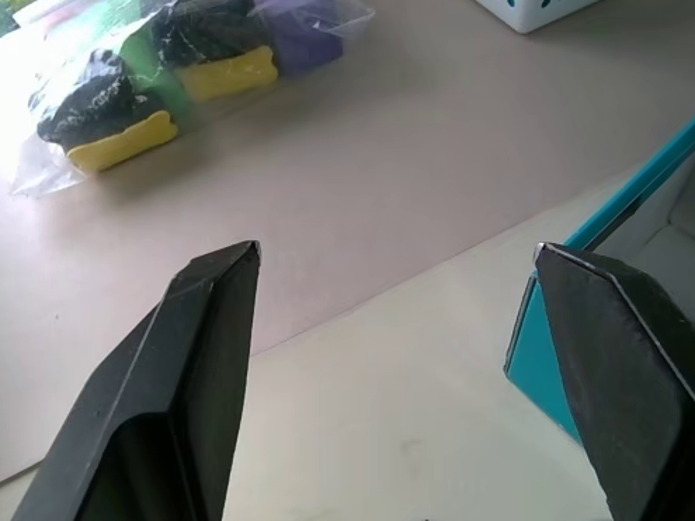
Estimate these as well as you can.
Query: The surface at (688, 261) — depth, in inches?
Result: 10.2 inches
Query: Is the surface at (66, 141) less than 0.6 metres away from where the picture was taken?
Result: yes
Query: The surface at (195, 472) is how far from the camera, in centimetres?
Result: 6.7 centimetres
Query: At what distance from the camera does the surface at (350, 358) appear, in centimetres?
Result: 27.0 centimetres
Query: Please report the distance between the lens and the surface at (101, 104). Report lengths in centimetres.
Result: 33.0 centimetres
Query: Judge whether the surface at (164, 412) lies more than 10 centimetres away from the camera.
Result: no
